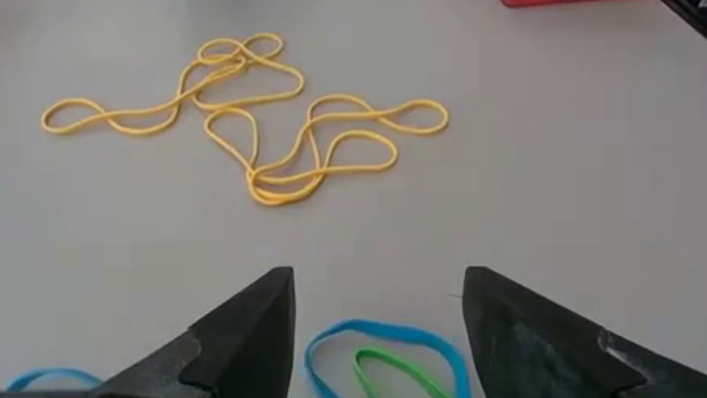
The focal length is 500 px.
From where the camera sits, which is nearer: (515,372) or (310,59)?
(515,372)

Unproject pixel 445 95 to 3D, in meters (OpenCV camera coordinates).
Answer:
(0.058, -0.066, 0.321)

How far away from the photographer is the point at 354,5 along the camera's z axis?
0.393 metres

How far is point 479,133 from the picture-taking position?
0.979 ft

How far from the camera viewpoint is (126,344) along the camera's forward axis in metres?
0.199

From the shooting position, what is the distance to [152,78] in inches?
12.58

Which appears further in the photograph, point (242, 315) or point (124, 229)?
point (124, 229)

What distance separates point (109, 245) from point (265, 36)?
19.3 cm

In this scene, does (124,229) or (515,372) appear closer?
(515,372)

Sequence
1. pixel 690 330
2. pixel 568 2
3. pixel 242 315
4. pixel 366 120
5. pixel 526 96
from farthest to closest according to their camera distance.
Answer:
pixel 568 2 → pixel 526 96 → pixel 366 120 → pixel 690 330 → pixel 242 315

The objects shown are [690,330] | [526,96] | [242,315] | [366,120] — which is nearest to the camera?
[242,315]

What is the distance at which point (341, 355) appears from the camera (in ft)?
0.661

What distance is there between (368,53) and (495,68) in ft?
0.285

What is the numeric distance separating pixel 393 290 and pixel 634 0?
1.168 feet

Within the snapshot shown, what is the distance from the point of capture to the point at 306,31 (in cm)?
36.4

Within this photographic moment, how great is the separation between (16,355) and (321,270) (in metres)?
0.129

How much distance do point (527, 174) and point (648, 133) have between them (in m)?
0.091

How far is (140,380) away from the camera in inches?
2.34

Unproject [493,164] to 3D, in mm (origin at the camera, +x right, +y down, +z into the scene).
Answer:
(77, -19, 281)

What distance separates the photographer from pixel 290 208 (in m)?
0.252

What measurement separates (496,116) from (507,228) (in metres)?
0.088

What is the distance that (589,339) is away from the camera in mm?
72

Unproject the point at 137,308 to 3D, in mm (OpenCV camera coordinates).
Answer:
(-93, 47, 210)
